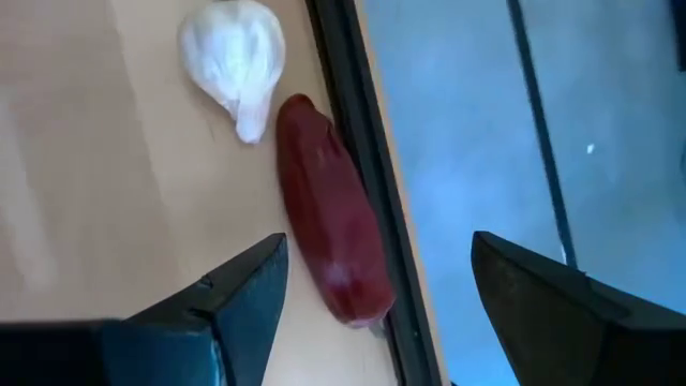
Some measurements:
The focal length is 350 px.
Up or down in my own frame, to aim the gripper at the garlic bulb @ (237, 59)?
You'd move up.

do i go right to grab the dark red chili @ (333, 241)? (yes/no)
No

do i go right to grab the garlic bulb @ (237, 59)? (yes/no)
No

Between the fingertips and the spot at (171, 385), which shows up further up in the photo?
In the photo, the fingertips appear further up.

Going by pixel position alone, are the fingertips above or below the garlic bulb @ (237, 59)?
In the picture, the fingertips are below the garlic bulb @ (237, 59).

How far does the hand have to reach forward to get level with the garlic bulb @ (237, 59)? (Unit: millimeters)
Close to 69 mm.

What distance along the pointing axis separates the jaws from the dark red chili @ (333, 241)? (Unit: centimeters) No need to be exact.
It's 6 cm.

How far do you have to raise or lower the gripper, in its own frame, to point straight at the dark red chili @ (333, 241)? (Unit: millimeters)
Move the gripper 29 mm down.

